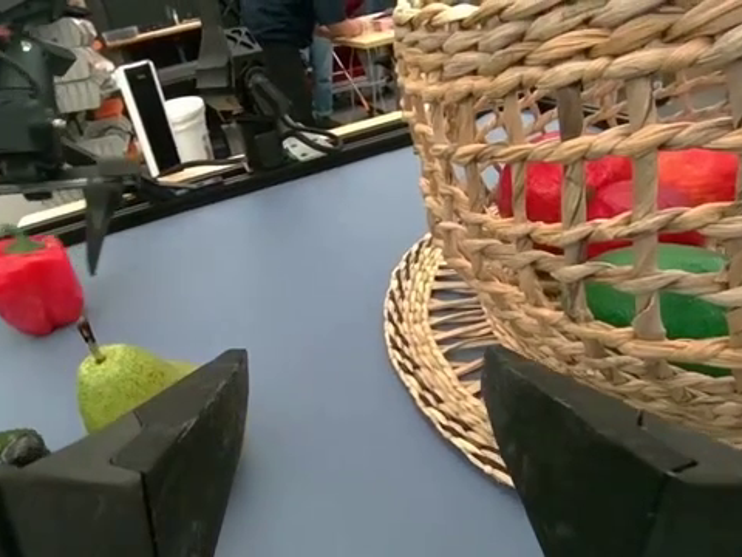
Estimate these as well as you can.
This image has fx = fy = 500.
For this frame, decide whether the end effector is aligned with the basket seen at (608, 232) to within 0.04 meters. no
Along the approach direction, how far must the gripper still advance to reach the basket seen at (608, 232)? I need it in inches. 2.2 inches
